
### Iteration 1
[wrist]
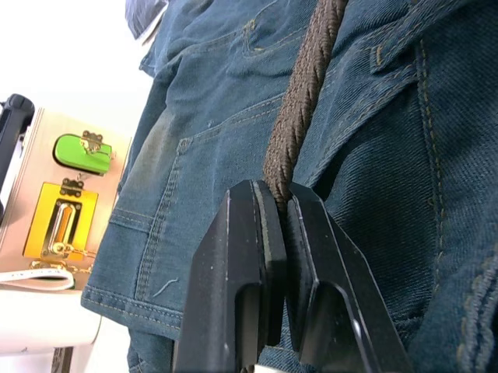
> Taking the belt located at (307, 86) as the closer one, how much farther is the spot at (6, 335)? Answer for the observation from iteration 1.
27.4 centimetres
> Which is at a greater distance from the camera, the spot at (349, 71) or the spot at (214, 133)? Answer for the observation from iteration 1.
The spot at (214, 133)

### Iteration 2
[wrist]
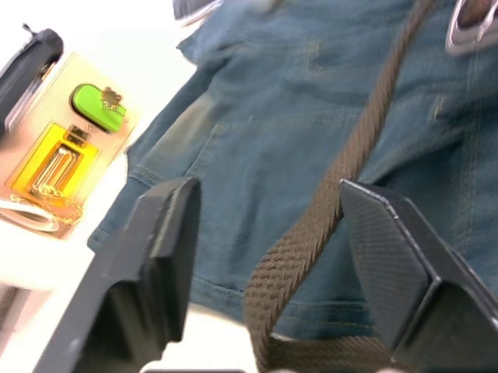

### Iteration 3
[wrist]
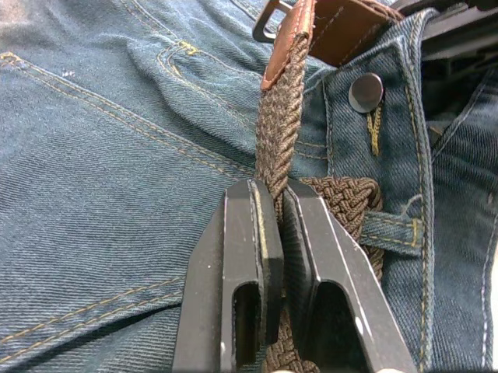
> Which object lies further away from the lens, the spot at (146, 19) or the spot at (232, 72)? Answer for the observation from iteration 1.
The spot at (146, 19)
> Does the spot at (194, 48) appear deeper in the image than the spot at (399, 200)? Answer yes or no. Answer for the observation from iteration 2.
Yes

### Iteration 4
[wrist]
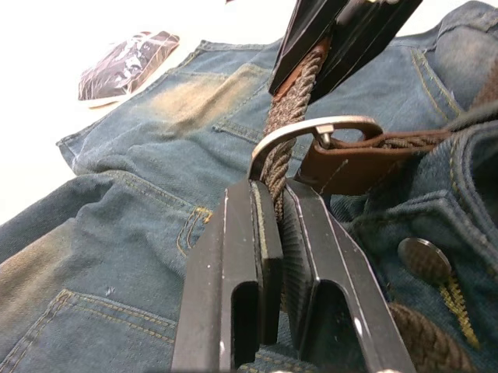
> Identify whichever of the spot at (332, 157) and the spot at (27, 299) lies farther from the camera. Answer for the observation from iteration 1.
The spot at (27, 299)
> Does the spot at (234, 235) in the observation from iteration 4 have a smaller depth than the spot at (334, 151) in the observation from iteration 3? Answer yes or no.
Yes
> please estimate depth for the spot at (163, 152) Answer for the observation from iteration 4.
28.1 centimetres
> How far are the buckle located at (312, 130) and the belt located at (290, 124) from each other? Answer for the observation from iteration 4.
1.0 centimetres
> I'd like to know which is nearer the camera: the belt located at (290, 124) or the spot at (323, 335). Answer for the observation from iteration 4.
The spot at (323, 335)
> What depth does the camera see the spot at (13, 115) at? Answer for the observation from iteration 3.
15.9 centimetres
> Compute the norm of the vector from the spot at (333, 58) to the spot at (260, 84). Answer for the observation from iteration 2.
8.1 centimetres
